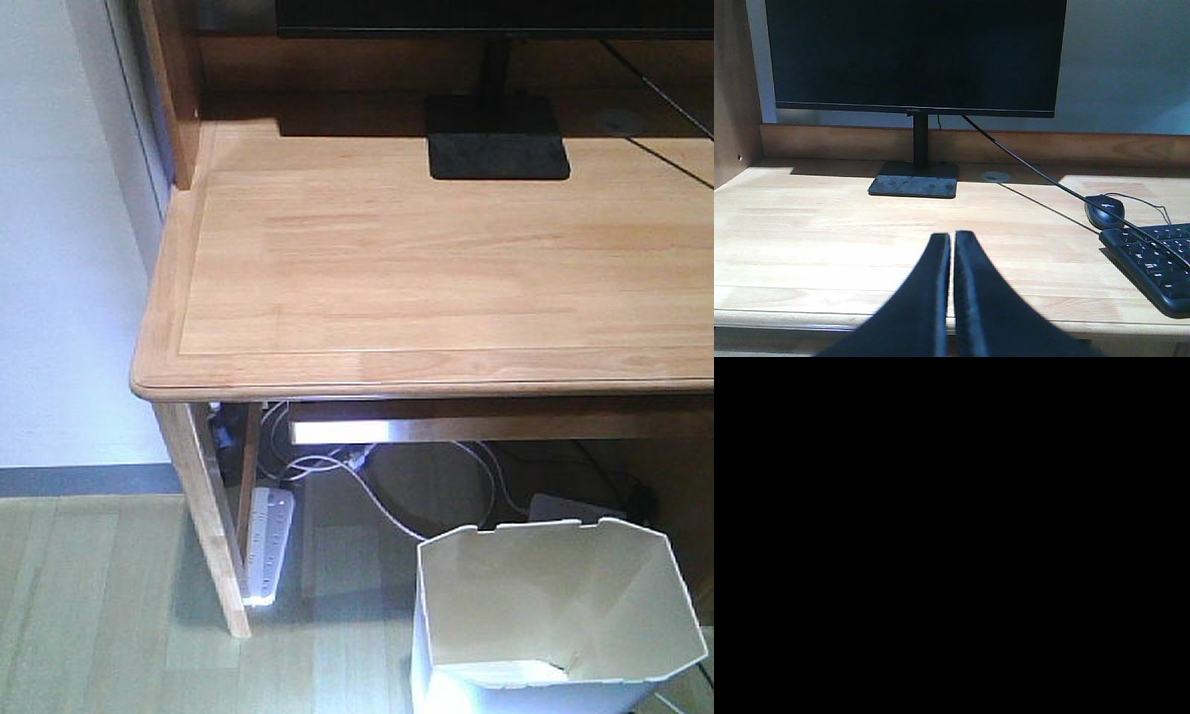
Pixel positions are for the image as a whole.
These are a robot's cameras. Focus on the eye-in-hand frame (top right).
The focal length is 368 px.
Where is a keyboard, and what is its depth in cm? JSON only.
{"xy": [1156, 260], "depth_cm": 49.0}
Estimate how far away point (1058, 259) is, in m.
0.539
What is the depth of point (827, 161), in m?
0.881
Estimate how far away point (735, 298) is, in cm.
44.0
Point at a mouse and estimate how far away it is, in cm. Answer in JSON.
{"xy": [1104, 211], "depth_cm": 57.6}
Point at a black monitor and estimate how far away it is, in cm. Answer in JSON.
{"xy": [915, 56], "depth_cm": 67.5}
